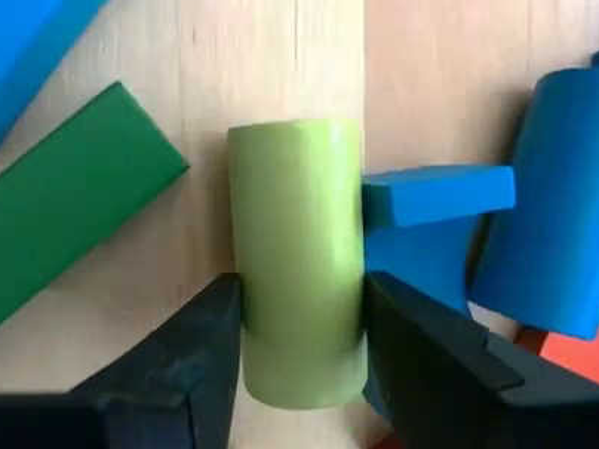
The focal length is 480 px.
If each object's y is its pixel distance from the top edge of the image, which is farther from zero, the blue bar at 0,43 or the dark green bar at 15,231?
the dark green bar
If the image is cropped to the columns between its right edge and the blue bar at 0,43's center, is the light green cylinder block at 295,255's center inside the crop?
yes
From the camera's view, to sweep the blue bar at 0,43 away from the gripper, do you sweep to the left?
yes
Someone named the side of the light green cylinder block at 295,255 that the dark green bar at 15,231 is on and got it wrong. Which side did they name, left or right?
right
